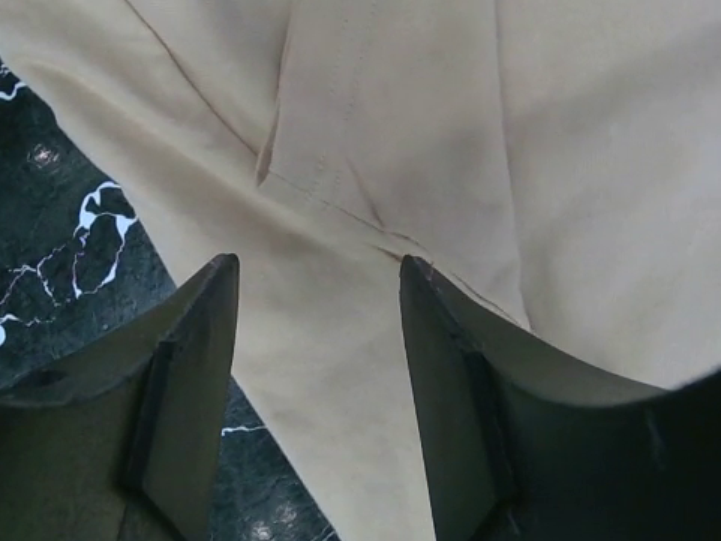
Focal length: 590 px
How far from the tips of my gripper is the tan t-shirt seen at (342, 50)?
72 mm from the fingertips.

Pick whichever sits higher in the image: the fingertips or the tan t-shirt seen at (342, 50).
In the image, the tan t-shirt seen at (342, 50) appears higher than the fingertips.

